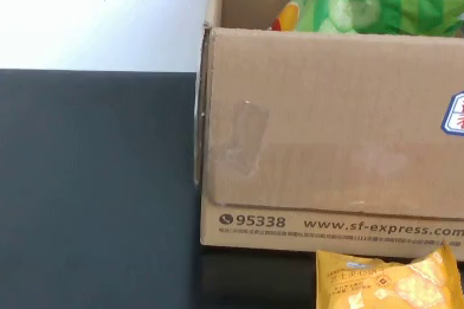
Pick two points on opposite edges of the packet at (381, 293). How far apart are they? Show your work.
Actual size ≈ 7.4 cm
Endpoints: (316, 300), (461, 285)
Size in pixels = √((461 − 316)² + (300 − 285)²) = 146 px
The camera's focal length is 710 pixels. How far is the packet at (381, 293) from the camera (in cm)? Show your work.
Depth = focal length × actual size ÷ size in pixels = 710 × 7.4 ÷ 146 = 36.0 cm
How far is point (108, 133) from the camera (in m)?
0.534
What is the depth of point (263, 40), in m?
0.341
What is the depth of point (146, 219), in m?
0.457
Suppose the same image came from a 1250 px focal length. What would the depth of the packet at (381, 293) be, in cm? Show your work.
Depth = focal length × actual size ÷ size in pixels = 1250 × 7.4 ÷ 146 = 63.4 cm
